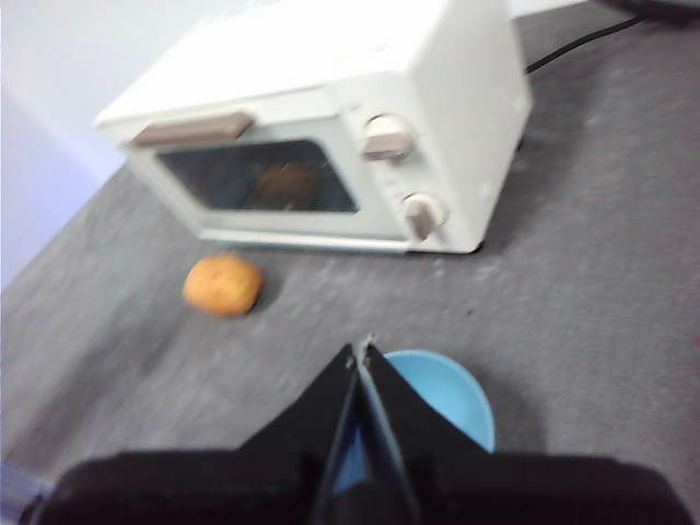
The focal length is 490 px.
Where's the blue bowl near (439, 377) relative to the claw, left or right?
I'm going with right.
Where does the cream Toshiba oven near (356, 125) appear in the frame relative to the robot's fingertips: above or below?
The cream Toshiba oven near (356, 125) appears above the robot's fingertips in the frame.
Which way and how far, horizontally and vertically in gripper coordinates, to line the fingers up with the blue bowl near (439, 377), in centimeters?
Aligning the claw with the blue bowl near (439, 377) in the gripper's frame takes 5.6 centimeters to the right and 12.8 centimeters down.
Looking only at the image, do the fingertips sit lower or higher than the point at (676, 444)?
In the image, the fingertips appear higher than the point at (676, 444).
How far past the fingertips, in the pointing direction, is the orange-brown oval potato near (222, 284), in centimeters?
About 33.2 centimeters, forward only.
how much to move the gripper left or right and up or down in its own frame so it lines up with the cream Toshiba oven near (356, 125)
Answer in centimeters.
Move 0.1 centimeters to the left and 3.5 centimeters up.
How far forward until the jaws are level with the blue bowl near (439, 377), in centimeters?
17.5 centimeters from the fingertips.
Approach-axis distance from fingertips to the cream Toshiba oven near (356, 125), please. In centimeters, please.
24.7 centimeters ahead.
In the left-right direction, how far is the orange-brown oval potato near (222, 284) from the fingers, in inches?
Roughly 5.3 inches to the left.
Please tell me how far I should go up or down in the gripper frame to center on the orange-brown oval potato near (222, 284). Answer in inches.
The gripper should go 5.0 inches down.
